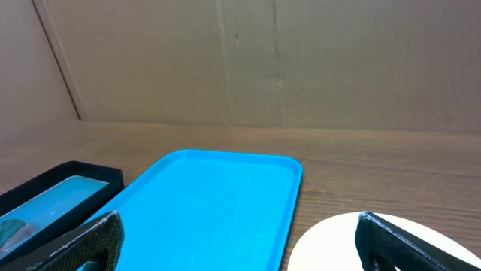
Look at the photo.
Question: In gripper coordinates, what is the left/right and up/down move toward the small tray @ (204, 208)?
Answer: left by 5.4 cm / down by 19.0 cm

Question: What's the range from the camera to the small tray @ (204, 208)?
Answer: about 37.9 cm

